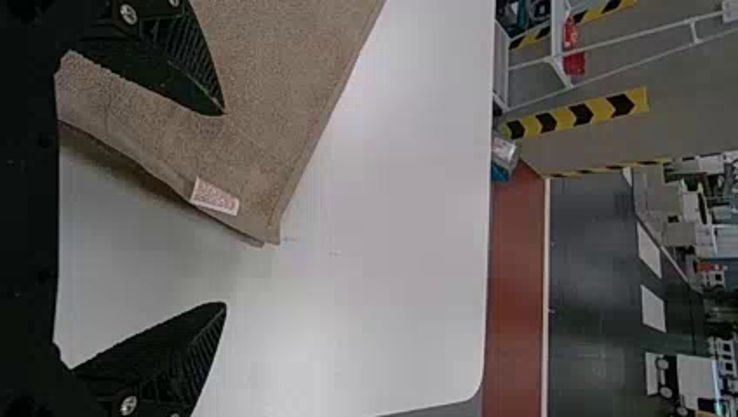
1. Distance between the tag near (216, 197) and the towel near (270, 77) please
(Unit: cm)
Around 11.3 cm, point to point.
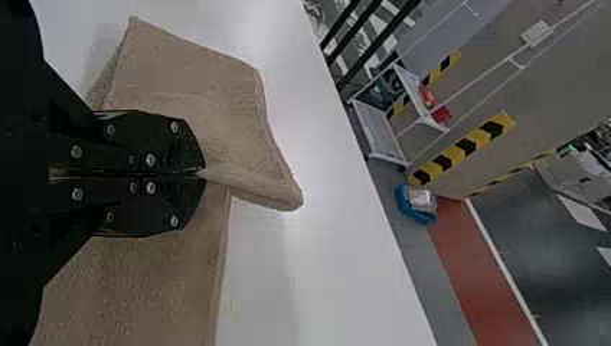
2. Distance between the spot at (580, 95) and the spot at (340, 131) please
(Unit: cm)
Around 198.3 cm, point to point.
